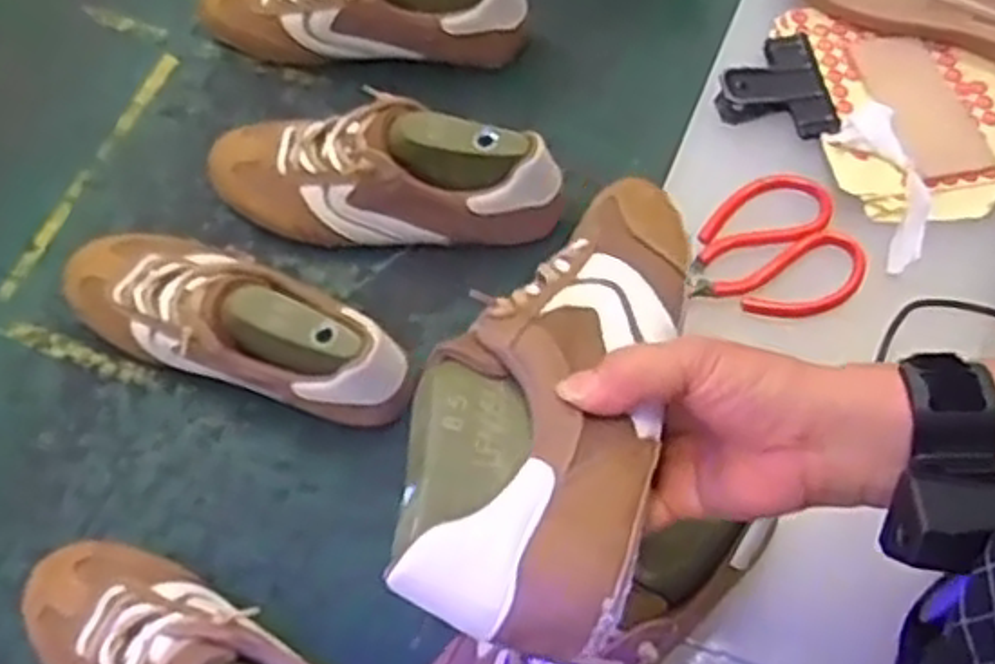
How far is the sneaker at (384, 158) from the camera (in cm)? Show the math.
Edges: (207, 167), (561, 169)
Real size across the view: about 25.5 cm
Size in pixels = sqrt((561 - 207)^2 + (169 - 167)^2) = 354 px
Focal length: about 1010 px
Depth = focal length * real size / size in pixels = 1010 * 25.5 / 354 = 72.8 cm
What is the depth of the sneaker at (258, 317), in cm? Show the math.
Edges: (65, 265), (413, 380)
Real size across the view: about 24.2 cm
Size in pixels = sqrt((413 - 65)^2 + (380 - 265)^2) = 367 px
Depth = focal length * real size / size in pixels = 1010 * 24.2 / 367 = 66.6 cm
